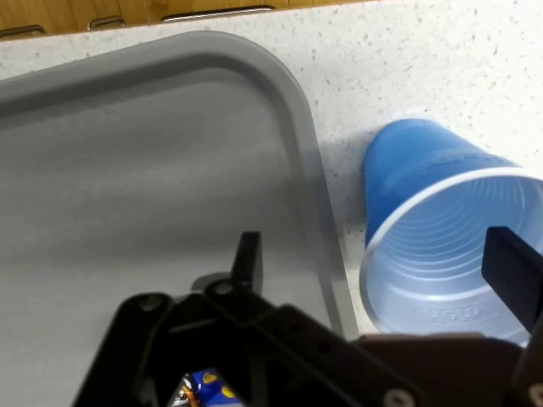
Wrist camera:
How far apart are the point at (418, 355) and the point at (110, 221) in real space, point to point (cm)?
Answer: The distance from the point at (418, 355) to the point at (110, 221) is 24.4 cm.
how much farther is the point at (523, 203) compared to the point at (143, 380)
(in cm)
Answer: The depth of the point at (523, 203) minus the depth of the point at (143, 380) comes out to 10.6 cm.
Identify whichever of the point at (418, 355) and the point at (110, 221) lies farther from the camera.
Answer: Between the point at (418, 355) and the point at (110, 221), the greater distance from the camera belongs to the point at (110, 221).
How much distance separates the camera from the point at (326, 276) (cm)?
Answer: From where the picture was taken, the point at (326, 276) is about 29.0 cm away.
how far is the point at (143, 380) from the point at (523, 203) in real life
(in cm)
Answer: The 3D distance between the point at (523, 203) and the point at (143, 380) comes to 18.2 cm.
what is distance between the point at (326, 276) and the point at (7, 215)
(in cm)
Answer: The distance separating the point at (326, 276) and the point at (7, 215) is roughly 21.9 cm.
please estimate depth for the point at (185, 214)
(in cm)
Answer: The point at (185, 214) has a depth from the camera of 28.2 cm.
